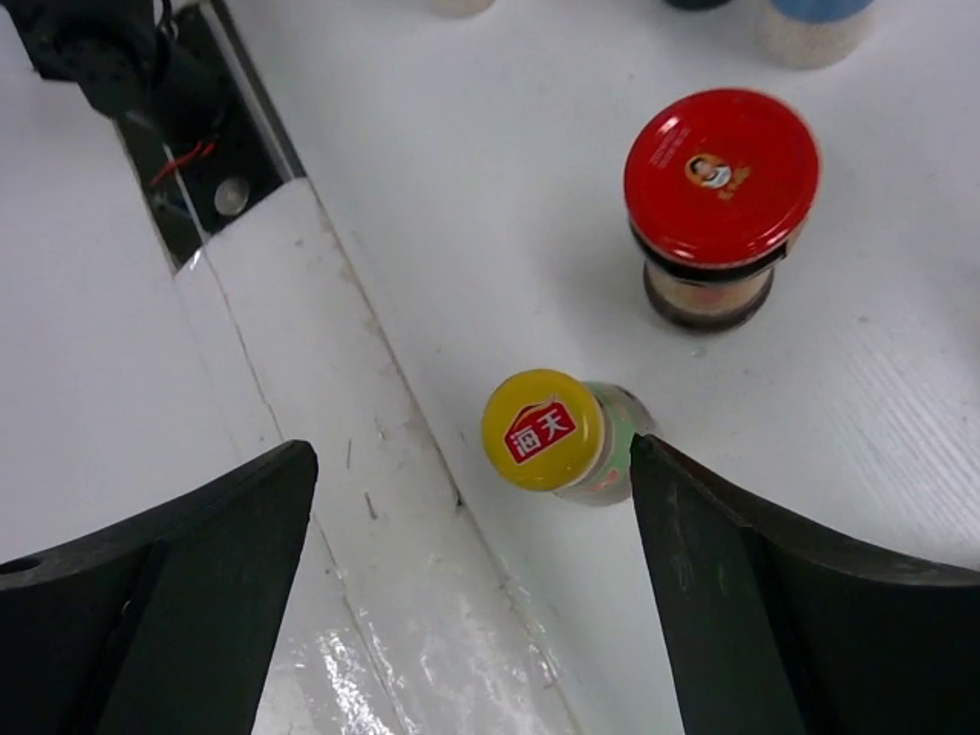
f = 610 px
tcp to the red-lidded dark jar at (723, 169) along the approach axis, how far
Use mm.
107 millimetres
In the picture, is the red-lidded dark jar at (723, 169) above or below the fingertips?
above
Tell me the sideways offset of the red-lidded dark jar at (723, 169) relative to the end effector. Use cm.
right: 8.6 centimetres
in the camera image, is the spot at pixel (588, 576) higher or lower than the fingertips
lower
